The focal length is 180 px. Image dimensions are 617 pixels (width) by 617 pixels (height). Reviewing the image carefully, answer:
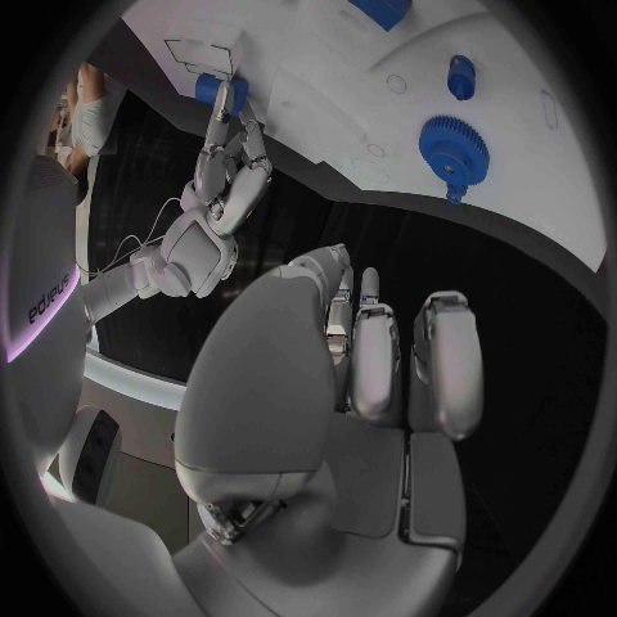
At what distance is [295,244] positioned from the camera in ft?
3.56

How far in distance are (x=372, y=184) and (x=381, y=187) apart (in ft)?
0.06

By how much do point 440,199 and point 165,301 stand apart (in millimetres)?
1381

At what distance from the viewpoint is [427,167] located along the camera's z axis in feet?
0.47

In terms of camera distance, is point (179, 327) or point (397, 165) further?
point (179, 327)

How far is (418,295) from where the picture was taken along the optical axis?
1.410 ft

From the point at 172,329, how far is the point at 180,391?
51.2cm

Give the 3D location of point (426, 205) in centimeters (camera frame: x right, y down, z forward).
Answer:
(18.4, -13.6, 22.5)

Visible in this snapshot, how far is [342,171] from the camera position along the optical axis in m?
0.28

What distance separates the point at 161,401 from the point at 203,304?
83.5cm

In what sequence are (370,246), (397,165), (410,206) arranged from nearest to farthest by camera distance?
(397,165), (410,206), (370,246)

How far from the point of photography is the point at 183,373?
122.3 cm

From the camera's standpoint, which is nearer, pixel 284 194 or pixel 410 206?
pixel 410 206

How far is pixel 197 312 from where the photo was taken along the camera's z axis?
1054 mm

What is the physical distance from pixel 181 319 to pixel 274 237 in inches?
31.29

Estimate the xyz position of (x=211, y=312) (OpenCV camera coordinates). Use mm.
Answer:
(-685, 14, 1089)

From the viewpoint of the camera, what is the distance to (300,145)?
0.23m

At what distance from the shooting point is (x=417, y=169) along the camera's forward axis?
0.512 ft

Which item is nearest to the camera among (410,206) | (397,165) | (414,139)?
(414,139)

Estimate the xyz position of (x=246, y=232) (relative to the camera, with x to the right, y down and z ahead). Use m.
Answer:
(-0.385, -0.372, 0.956)

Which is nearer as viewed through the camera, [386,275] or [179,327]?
[386,275]

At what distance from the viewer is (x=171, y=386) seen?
1197 mm

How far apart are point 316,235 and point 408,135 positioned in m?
1.00
